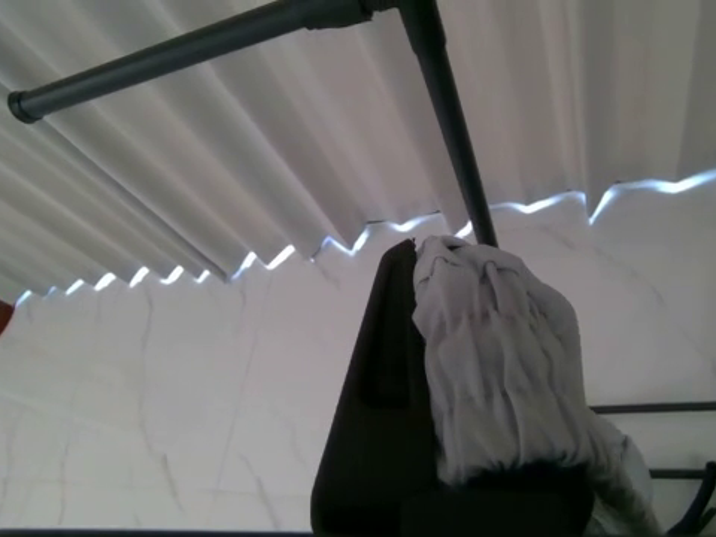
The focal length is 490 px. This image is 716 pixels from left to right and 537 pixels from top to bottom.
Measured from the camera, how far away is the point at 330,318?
1.592 meters

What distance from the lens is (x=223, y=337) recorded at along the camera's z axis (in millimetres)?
1728

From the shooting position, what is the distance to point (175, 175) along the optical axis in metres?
1.473

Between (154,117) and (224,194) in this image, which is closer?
(154,117)

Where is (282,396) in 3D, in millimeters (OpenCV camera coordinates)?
(-230, 396, 1507)

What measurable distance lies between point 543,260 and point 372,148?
599 mm

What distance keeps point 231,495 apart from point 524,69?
1.381 metres

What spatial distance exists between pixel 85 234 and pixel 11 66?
795 millimetres

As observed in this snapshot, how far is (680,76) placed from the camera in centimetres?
107.5

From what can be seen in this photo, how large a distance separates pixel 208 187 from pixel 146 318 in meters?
0.718

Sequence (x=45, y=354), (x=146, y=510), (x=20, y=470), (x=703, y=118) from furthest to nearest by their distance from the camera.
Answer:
(x=45, y=354) → (x=20, y=470) → (x=146, y=510) → (x=703, y=118)

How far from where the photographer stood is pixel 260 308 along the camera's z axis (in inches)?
68.16

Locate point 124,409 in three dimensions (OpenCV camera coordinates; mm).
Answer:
(-821, 499, 1733)

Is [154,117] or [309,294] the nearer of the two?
[154,117]

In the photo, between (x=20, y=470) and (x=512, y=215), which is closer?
(x=512, y=215)

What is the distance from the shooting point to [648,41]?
1.024 m

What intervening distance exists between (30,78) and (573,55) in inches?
50.29

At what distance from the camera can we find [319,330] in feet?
5.194

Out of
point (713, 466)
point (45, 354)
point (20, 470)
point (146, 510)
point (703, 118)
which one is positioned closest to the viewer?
point (713, 466)

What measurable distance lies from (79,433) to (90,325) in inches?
18.72

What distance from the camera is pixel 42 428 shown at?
1.839 metres

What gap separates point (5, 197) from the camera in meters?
1.697

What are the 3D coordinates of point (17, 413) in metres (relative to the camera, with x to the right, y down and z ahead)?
(-1.338, 0.574, 1.941)
